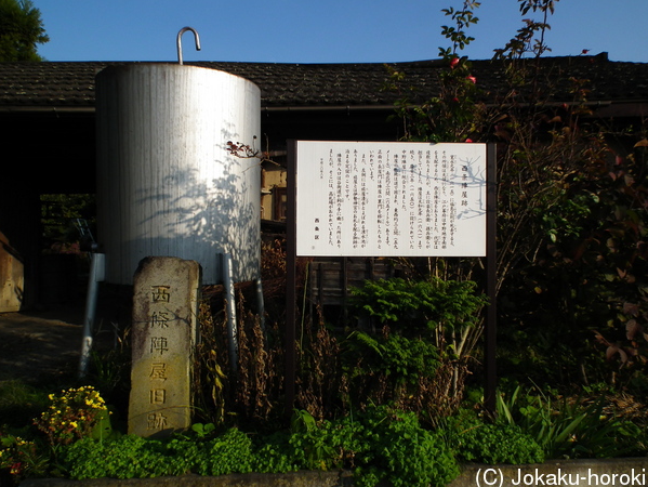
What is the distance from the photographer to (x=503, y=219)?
11.7 feet

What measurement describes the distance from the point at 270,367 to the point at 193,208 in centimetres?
145

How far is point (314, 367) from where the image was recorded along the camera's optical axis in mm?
3201

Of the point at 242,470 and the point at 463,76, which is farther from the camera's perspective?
the point at 463,76

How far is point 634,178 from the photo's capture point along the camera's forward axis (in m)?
3.26

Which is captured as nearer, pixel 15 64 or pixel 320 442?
pixel 320 442

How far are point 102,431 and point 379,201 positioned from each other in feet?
7.02

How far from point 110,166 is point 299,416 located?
8.16ft

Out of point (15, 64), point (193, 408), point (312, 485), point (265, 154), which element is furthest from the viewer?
point (15, 64)

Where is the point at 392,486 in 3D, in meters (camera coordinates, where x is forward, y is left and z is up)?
(2.51, -0.35, -1.26)

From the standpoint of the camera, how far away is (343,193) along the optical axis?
9.87 feet

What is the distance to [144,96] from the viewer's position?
3763 millimetres

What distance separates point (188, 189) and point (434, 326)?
2155mm

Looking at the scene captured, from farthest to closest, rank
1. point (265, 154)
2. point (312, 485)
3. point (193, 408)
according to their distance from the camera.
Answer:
1. point (265, 154)
2. point (193, 408)
3. point (312, 485)

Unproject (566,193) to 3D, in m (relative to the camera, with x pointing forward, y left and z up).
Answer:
(3.33, -1.69, 0.35)

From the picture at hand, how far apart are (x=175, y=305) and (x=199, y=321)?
35cm

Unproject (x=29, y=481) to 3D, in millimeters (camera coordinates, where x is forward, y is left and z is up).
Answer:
(2484, 1494, -1206)

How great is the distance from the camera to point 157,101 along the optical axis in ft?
12.3

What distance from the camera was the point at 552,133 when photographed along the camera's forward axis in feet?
11.7

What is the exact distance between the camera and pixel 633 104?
5843mm

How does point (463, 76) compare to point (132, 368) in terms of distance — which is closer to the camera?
point (132, 368)

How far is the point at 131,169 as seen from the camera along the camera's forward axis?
3.80 meters

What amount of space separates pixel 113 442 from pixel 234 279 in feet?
5.33
